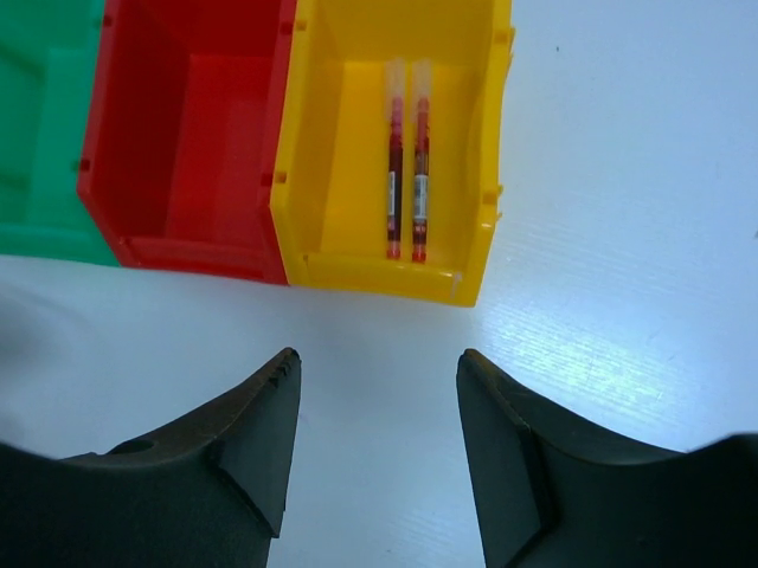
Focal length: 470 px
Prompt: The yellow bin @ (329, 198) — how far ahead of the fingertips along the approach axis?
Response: 180mm

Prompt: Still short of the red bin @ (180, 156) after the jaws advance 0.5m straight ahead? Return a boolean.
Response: false

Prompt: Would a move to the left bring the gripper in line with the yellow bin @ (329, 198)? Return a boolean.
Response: true

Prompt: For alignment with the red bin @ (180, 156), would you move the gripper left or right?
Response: left

